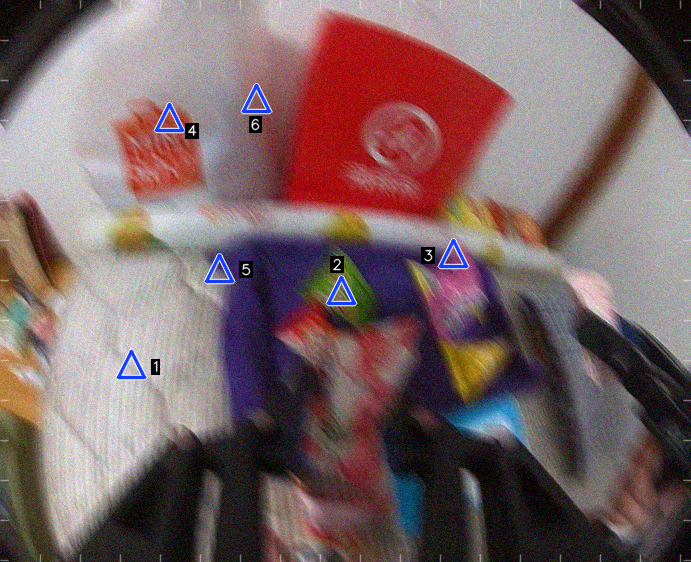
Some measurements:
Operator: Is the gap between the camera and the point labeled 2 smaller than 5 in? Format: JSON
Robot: {"value": false}
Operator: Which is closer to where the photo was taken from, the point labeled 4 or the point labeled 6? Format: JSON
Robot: {"value": "point labeled 4"}
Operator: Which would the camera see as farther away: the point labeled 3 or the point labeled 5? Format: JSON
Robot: {"value": "point labeled 3"}
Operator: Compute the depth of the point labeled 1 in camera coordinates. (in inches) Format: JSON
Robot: {"value_in": 7.5}
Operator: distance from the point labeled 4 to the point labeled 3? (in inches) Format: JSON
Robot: {"value_in": 14.3}
